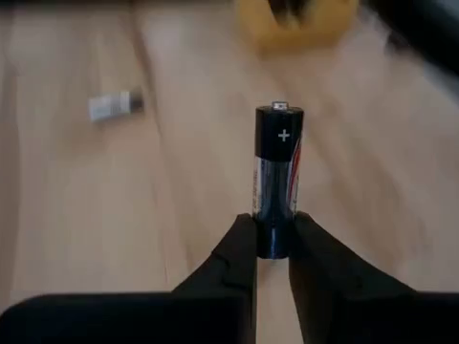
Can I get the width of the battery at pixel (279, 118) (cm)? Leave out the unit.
1.3
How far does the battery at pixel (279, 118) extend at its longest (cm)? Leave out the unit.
4.8
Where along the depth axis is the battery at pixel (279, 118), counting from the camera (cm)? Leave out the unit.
8.5
